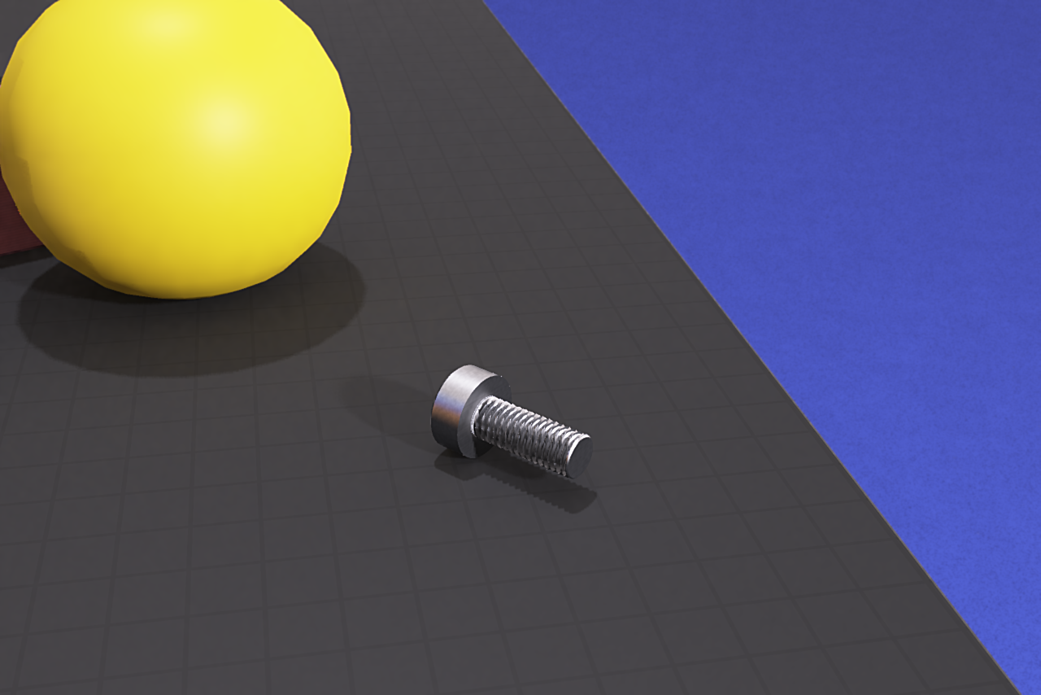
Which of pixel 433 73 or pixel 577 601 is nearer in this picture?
pixel 577 601

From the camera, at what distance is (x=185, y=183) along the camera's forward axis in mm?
237

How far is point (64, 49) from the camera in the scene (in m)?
0.24

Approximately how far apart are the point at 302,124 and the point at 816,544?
126 mm

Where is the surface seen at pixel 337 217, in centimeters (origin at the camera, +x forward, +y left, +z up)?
(31.8, 4.6, 3.3)

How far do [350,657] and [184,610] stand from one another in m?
0.03

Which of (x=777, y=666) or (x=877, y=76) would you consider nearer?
(x=777, y=666)

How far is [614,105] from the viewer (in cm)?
343.8

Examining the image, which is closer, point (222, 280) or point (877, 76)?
point (222, 280)

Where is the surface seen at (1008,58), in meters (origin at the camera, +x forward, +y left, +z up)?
(3.987, -1.536, 0.911)

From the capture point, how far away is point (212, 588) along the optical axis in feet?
0.62

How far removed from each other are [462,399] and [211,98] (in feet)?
0.25

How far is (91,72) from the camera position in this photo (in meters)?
0.23

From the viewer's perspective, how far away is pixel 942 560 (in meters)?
1.69

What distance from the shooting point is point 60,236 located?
24.7 cm

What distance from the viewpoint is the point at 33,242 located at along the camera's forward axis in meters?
0.29

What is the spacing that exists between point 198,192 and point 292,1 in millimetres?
307
